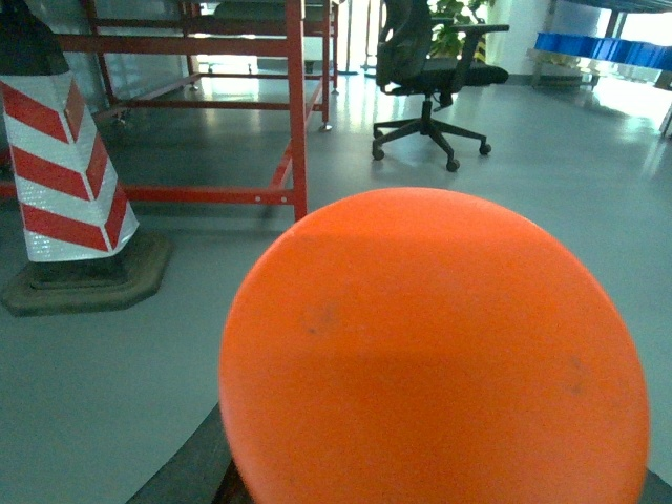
The point at <366, 246> and the orange round disc at <436, 358>: distance, in centimetres?
2.2 cm
The orange round disc at <436, 358>: less than 13 cm from camera?
yes
Say the depth of the point at <295, 343>. (Unit: centimetres)
6.7 cm
distance from camera to the point at <366, 246>, in centimetres?
7.4 cm
How far back from the lens is the point at <38, 61>, in centimetres?
86.7 cm
does the point at <502, 258> sit further than 4 cm away from the lens
yes
How far is the point at <88, 263> from me, looking through this camera, in centimetres?
103.9 cm
